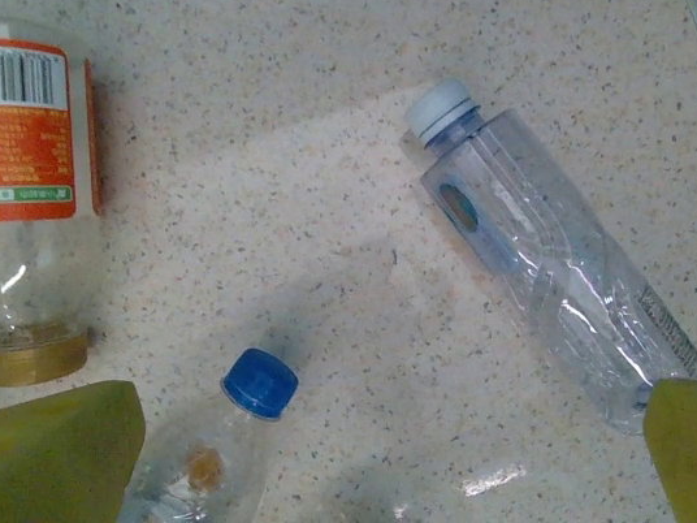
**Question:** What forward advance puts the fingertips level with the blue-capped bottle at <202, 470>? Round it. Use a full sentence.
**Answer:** The blue-capped bottle at <202, 470> lies ahead of the gripper tips, along the gripper axis, by 10 centimeters.

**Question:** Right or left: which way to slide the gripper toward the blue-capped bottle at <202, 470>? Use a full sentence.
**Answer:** The side of the gripper that the blue-capped bottle at <202, 470> is on is the left.

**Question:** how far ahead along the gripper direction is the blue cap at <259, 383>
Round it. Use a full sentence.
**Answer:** The along-axis distance from the fingertips to the blue cap at <259, 383> works out to 10 centimeters.

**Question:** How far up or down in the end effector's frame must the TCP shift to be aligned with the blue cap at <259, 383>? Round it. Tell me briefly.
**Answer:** You'd move 9 centimeters down.

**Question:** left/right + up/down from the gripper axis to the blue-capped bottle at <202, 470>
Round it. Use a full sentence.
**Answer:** Move the gripper 9 centimeters to the left and 16 centimeters down.

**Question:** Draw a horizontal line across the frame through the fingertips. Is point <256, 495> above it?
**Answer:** No.

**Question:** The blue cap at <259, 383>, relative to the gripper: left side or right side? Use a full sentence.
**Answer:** Relative to the end effector, the blue cap at <259, 383> falls on the left.

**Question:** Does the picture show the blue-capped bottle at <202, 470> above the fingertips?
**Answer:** No.

